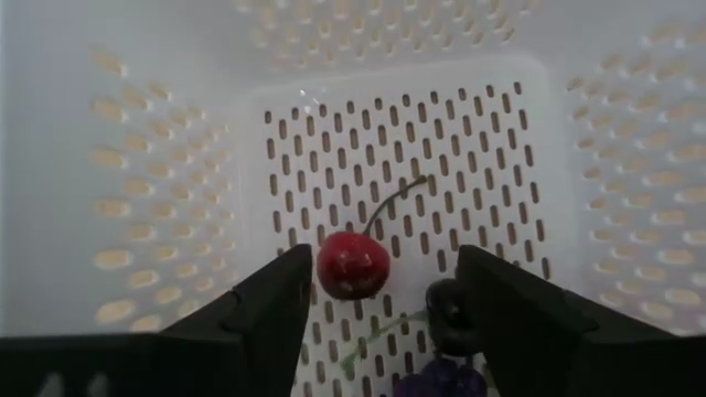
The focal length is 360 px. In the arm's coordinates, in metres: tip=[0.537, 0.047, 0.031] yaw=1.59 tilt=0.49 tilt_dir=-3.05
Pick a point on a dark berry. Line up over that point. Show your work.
Dark berry: at (447, 312)
Spot straight below the gripper: (385, 261)
Offset right in the picture ≈ 0.019 m
Offset up in the picture ≈ -0.016 m
Picture right, in the arm's axes = (cos(yaw), sin(yaw)) = (cos(1.59), sin(1.59)) = (-0.019, 1.000)
Picture up, in the arm's axes = (-sin(yaw), cos(yaw)) = (-1.000, -0.019)
Move = offset right · picture right + offset up · picture up = 0.019 · (-0.019, 1.000) + (-0.016) · (-1.000, -0.019) = (0.016, 0.019) m
Goal = tip + move = (0.537, 0.047) + (0.016, 0.019) = (0.553, 0.066) m
Length of the move = √(0.016² + 0.019²) = 0.025 m
Lined up before moving (within 0.02 m)? 0.025 ≥ 0.02, so no
